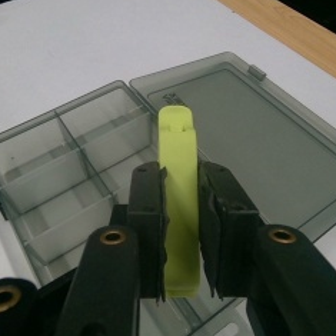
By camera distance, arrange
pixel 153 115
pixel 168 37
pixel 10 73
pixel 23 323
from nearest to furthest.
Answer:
pixel 23 323 < pixel 153 115 < pixel 10 73 < pixel 168 37

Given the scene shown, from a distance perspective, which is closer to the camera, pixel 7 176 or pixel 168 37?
pixel 7 176

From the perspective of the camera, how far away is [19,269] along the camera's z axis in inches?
8.50

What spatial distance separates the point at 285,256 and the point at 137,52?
1.103 ft

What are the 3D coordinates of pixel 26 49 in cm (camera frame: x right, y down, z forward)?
(-16.7, -14.0, 35.6)

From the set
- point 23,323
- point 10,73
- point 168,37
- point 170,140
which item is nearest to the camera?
point 23,323

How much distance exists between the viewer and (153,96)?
0.289 meters

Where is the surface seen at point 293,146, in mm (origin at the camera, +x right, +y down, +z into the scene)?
(109, -19, 276)

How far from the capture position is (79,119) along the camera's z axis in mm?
261

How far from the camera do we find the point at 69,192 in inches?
9.92

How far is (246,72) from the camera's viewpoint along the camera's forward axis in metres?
0.329

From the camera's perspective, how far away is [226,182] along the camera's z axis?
8.6cm

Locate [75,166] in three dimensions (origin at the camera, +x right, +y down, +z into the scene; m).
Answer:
(-0.072, -0.001, 0.238)

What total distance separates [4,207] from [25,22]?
0.295 m

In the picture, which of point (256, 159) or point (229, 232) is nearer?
point (229, 232)

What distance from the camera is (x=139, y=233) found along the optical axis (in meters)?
0.073

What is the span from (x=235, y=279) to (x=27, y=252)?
5.84 inches

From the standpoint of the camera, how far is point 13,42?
364mm

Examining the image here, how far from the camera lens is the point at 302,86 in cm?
33.0

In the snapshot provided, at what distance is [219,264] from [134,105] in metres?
0.211

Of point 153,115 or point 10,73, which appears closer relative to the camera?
point 153,115

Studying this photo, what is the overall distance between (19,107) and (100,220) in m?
0.164

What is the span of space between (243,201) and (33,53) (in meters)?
0.355
